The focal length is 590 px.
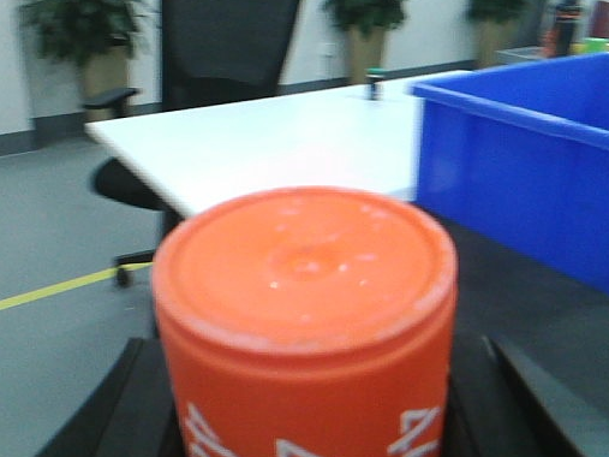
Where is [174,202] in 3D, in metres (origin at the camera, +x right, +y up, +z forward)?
(-0.236, 0.047, 1.078)

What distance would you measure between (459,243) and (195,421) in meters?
0.698

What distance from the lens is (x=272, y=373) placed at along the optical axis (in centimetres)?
7.2

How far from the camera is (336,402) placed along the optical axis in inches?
2.93

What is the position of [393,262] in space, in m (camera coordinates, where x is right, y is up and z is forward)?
(0.013, -0.005, 0.085)

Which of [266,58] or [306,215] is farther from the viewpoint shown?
[266,58]

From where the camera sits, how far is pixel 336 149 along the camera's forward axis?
140.2 cm

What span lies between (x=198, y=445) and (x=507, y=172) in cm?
65.4

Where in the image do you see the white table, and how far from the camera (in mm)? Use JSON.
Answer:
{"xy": [272, 143], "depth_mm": 1435}

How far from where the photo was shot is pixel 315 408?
75 millimetres

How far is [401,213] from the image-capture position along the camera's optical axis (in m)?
0.096

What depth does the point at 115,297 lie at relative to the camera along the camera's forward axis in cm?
225.9

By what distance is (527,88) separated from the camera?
0.853 m

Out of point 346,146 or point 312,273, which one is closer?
point 312,273

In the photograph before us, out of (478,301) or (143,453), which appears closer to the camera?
(143,453)

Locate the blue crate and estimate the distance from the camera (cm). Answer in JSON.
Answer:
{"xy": [545, 173], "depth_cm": 64.2}

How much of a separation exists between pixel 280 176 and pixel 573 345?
0.776m

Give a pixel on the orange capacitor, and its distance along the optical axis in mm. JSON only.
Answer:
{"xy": [304, 354], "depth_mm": 71}

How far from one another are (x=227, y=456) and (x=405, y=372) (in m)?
0.027

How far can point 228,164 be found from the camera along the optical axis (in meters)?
1.299
